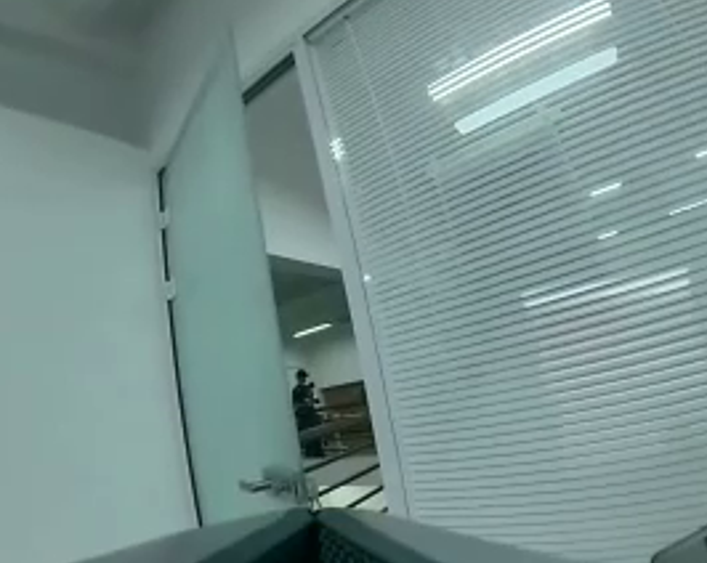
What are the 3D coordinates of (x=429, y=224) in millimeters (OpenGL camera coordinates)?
(184, 138, -972)

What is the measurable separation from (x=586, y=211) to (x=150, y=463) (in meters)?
1.58

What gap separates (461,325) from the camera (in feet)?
2.98

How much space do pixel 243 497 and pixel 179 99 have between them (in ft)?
5.22

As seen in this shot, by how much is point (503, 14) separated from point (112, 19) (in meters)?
2.07

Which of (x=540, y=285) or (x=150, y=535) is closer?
(x=540, y=285)

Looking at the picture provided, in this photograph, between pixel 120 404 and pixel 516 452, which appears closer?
pixel 516 452

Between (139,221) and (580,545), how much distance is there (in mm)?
1882

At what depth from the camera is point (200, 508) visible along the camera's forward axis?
4.403 ft

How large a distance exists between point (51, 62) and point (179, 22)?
659mm

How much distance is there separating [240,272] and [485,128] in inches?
26.69

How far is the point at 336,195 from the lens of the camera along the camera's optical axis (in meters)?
1.11

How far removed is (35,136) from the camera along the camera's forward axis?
1.30 metres

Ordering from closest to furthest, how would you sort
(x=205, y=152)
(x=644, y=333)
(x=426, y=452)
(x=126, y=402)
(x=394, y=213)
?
(x=644, y=333) < (x=426, y=452) < (x=394, y=213) < (x=205, y=152) < (x=126, y=402)

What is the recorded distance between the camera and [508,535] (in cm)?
78.7

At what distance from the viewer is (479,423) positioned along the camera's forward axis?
2.825ft

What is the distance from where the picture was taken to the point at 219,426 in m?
1.10

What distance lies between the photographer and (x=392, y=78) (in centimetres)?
106.1

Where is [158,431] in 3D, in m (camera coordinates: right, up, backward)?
(-0.744, -0.585, -1.369)

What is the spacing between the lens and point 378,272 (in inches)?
40.57

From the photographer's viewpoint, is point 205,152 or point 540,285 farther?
point 205,152

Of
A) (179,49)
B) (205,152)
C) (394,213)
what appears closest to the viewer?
(394,213)

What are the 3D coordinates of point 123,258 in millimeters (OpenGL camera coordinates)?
(-947, 101, -1491)
